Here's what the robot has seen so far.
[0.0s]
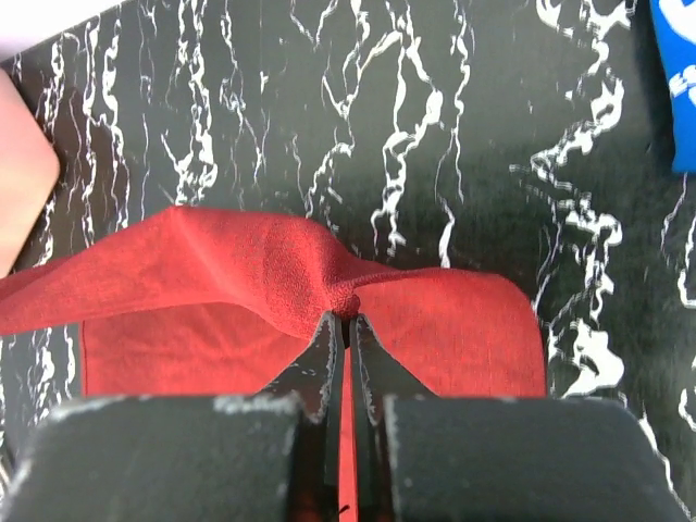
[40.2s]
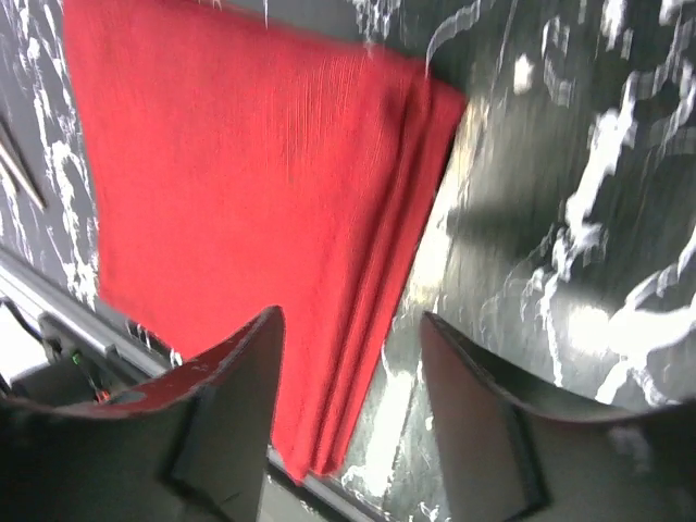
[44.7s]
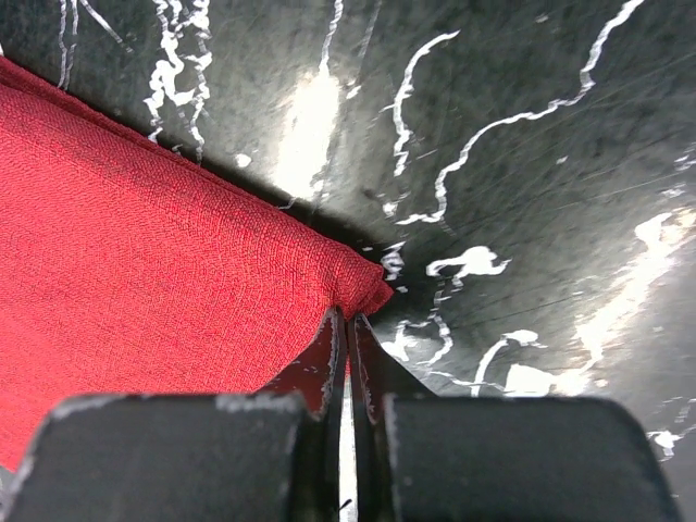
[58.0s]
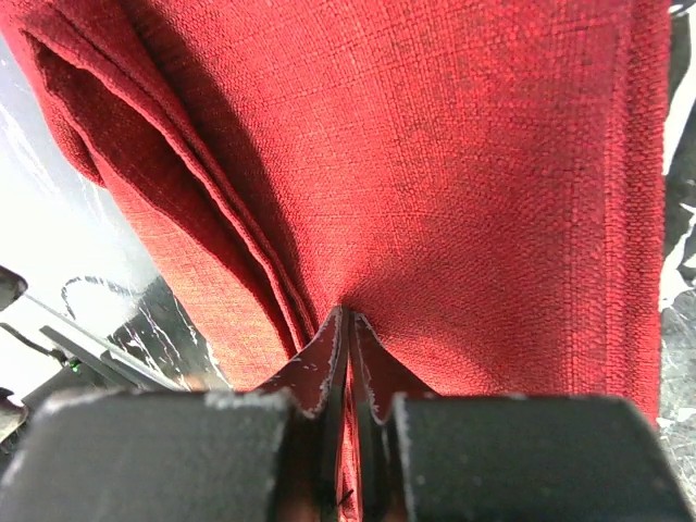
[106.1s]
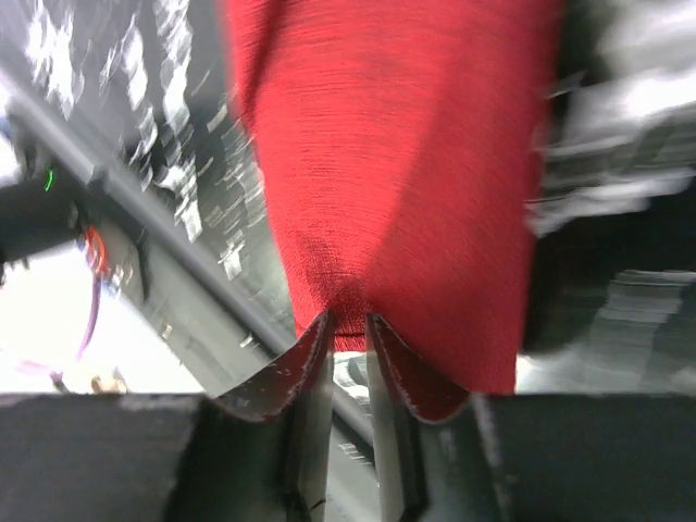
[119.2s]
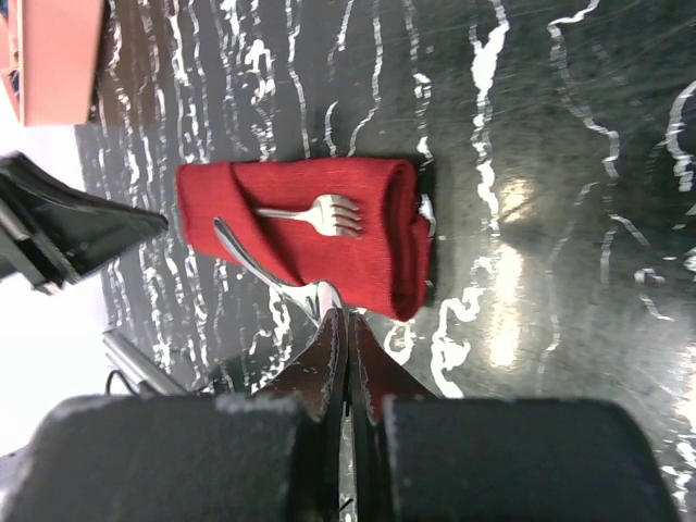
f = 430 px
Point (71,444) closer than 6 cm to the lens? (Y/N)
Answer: Y
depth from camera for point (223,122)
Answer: about 37.0 cm
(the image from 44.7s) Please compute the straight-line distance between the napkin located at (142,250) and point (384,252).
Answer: about 8.9 cm
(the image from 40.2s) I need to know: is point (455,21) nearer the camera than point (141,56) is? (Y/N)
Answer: Y
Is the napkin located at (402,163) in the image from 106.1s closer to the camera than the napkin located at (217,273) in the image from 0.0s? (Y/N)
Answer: Y
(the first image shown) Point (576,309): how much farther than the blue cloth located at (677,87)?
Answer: about 5.1 cm
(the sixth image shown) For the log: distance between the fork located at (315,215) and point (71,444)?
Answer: about 25.2 cm
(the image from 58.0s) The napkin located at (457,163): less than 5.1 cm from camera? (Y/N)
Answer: N
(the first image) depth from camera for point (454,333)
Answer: about 27.8 cm
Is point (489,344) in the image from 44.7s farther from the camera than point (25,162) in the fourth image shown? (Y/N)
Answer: N
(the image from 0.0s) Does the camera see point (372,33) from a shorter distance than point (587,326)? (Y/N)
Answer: N
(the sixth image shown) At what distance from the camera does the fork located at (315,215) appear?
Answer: about 27.9 cm
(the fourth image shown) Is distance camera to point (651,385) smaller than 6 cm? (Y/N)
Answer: N
